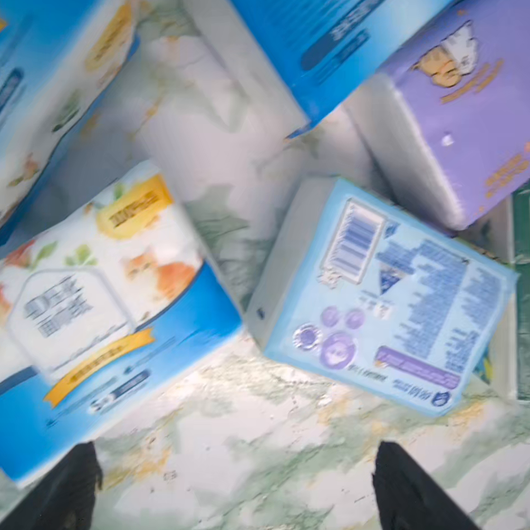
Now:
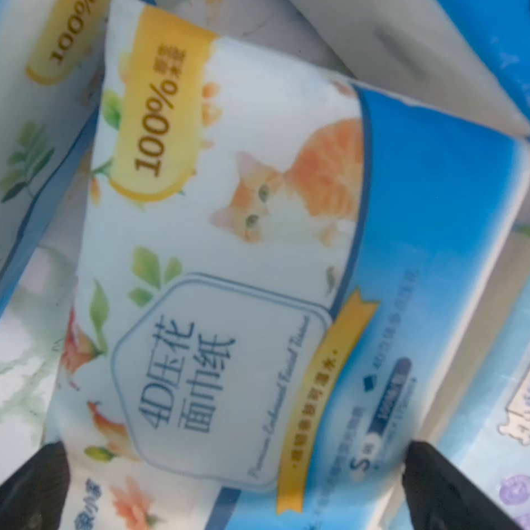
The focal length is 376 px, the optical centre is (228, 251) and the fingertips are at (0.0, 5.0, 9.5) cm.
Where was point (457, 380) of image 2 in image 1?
[300, 255]
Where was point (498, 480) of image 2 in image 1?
[320, 310]
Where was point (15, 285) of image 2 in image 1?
[34, 200]
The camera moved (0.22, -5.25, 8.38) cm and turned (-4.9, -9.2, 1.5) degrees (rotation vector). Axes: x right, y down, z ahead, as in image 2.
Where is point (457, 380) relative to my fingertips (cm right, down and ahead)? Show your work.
Same point in image 1: (300, 255)
Lens distortion: small
With the camera's turn undone = (300, 255) rotated by (4.9, 9.2, -1.5) degrees = (365, 219)
Disparity in y = 219 - 380 = -161 px
Pixels from centre = 219 - 251 = -32 px
Depth = (focal length · move down - pixels from centre · move ahead) / disparity = (376 · (-5.25) - (-32) · 8.38) / (-161) = (-1974 - (-268.16)) / (-161) = -1705.84 / (-161) = 10.6 cm
Right of the camera ≈ 6.4 cm
Down from the camera ≈ 3.4 cm
From the fingertips = (right, down, depth) - fingertips = (6.4, 3.4, 10.6) - (0.0, 5.0, 9.5) = (6.4, -1.6, 1.1) cm
Between the fingers? no
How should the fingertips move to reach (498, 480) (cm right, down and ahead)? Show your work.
Same point in image 1: (320, 310)
Lens distortion: small
With the camera's turn undone = (320, 310) rotated by (4.9, 9.2, -1.5) degrees = (387, 276)
Disparity in y = 276 - 480 = -204 px
Pixels from centre = 276 - 251 = 25 px
Depth = (focal length · move down - pixels from centre · move ahead) / disparity = (376 · (-5.25) - 25 · 8.38) / (-204) = (-1974 - 209.5) / (-204) = -2183.5 / (-204) = 10.7 cm
Right of the camera ≈ 7.7 cm
Down from the camera ≈ 6.1 cm
From the fingertips = (right, down, depth) - fingertips = (7.7, 6.1, 10.7) - (0.0, 5.0, 9.5) = (7.7, 1.1, 1.2) cm
Between the fingers? no
